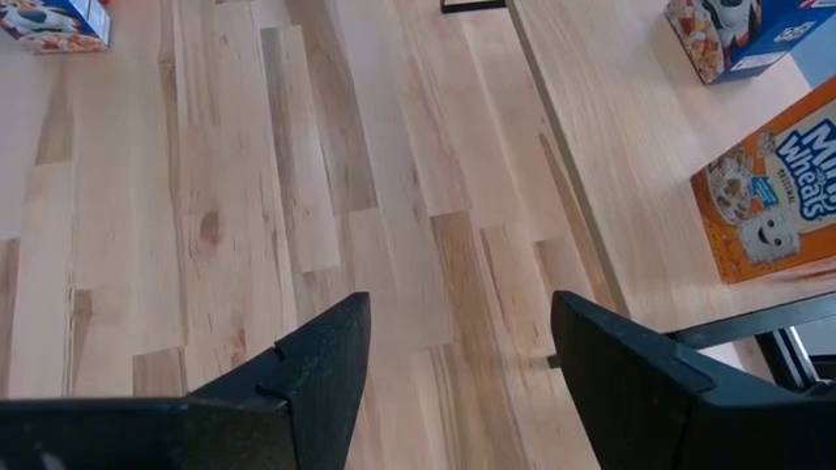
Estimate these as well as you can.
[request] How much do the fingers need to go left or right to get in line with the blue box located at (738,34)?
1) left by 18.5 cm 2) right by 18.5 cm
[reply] 2
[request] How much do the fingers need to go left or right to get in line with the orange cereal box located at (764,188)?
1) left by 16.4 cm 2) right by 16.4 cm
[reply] 2
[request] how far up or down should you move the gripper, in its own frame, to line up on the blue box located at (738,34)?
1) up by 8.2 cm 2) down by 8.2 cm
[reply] 1
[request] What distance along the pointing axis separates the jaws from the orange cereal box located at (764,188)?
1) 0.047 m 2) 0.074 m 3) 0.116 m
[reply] 3
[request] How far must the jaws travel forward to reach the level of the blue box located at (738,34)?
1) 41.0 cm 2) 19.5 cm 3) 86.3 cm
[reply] 2
